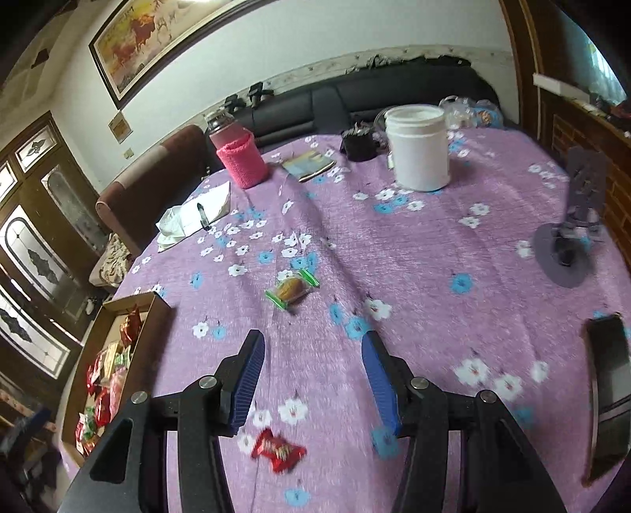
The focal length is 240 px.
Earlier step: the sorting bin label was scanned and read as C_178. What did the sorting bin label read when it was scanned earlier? C_178
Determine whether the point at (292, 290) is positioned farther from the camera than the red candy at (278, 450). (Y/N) Y
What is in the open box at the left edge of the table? It holds candies in shiny, colourful wrappers.
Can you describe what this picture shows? Two black gripper fingers with blue pads reach over a table with a purple floral tablecloth, which holds wrapped candies, a box of sweets, a white container and other household items.
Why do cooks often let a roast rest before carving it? So it keeps more of its juices.
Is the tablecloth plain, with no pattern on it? No, it has flowers on it.
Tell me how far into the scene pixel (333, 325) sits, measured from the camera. 20.9 centimeters
